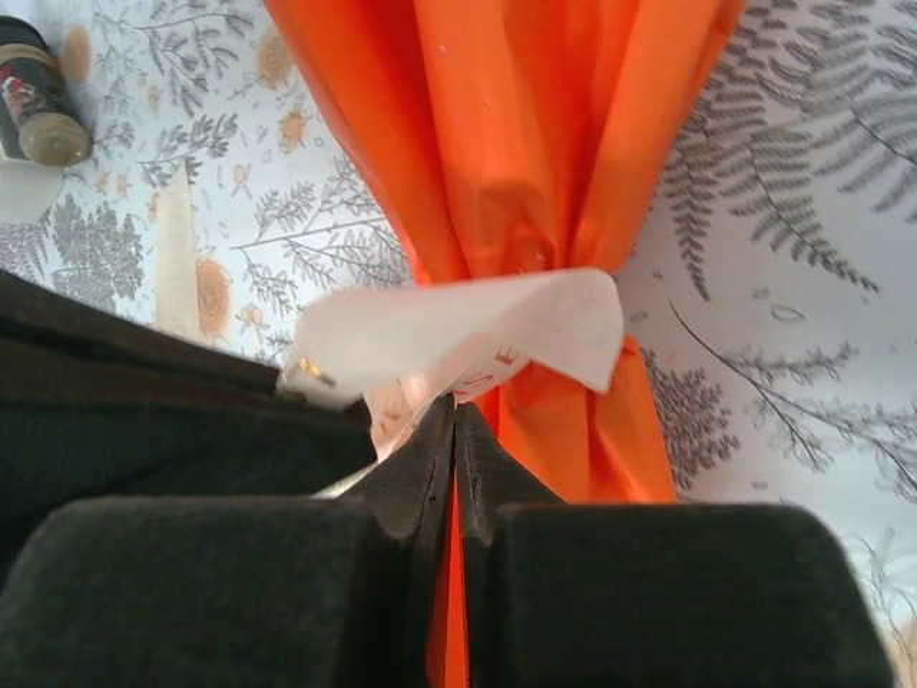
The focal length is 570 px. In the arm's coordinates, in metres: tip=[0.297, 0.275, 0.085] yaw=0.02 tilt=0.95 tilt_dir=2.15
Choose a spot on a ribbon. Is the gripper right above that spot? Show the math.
Ribbon: pixel (473, 330)
Spot straight below the gripper: (454, 414)
Offset right in the image ≈ 0.024 m
Offset up in the image ≈ 0.026 m
Image right, in the arm's axes = (cos(yaw), sin(yaw)) = (cos(0.02), sin(0.02)) = (1.000, 0.020)
Image up, in the arm's axes = (-sin(yaw), cos(yaw)) = (-0.020, 1.000)
Move = offset right × image right + offset up × image up = 0.024 × (1.000, 0.020) + 0.026 × (-0.020, 1.000) = (0.023, 0.026) m
Goal = tip + move = (0.297, 0.275) + (0.023, 0.026) = (0.320, 0.301) m
Length of the move = √(0.023² + 0.026²) = 0.035 m
Lined up (within 0.02 m)? 0.035 ≥ 0.02, so no
